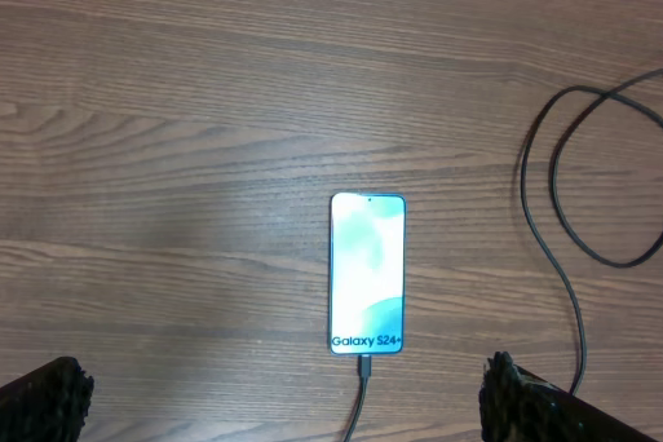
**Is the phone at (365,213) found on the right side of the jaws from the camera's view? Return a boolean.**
true

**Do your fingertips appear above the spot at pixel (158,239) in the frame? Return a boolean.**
false

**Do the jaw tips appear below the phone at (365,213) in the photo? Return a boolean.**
true

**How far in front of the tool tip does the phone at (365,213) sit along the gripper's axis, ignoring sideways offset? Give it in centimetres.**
31.0 centimetres

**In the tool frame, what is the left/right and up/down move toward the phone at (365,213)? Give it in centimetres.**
7.3 centimetres to the right, then 9.3 centimetres down

